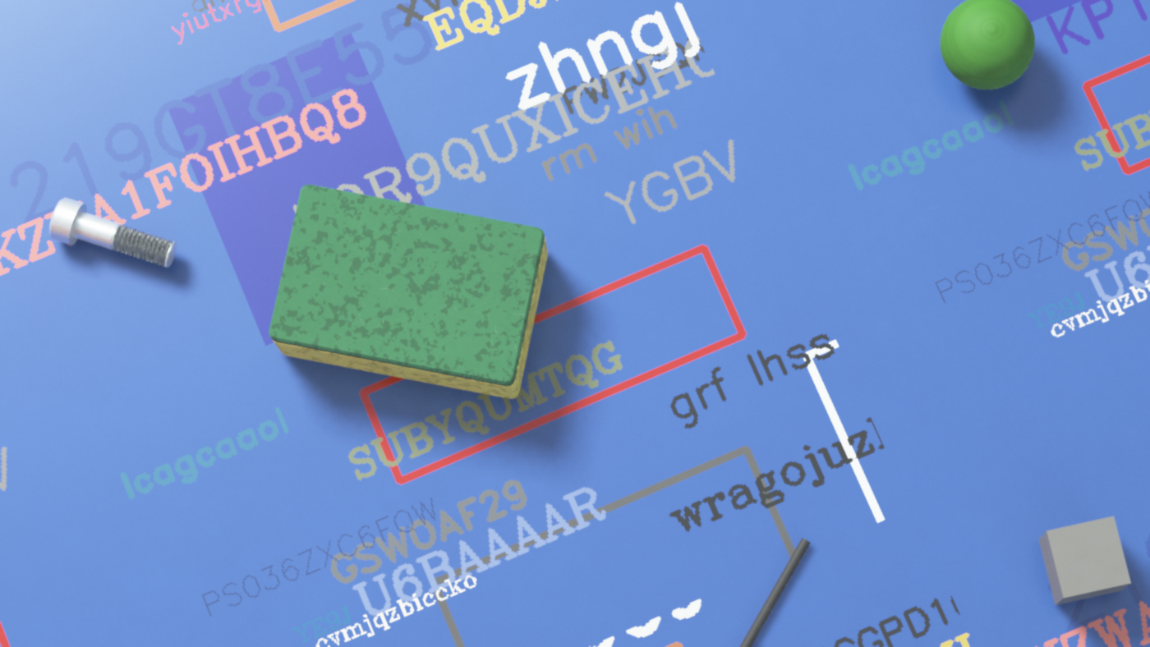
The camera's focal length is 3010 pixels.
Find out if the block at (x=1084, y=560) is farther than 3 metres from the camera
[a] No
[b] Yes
[a] No
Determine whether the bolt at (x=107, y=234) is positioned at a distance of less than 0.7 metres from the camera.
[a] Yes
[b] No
[b] No
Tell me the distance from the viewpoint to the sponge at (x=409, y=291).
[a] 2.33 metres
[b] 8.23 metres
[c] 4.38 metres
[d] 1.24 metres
[d] 1.24 metres
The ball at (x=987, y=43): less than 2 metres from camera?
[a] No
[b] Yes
[b] Yes
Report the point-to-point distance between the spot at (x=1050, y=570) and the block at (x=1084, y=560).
0.02 metres
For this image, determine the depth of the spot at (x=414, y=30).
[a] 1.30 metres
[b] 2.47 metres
[a] 1.30 metres
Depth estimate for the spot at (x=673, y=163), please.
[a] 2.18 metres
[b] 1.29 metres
[b] 1.29 metres
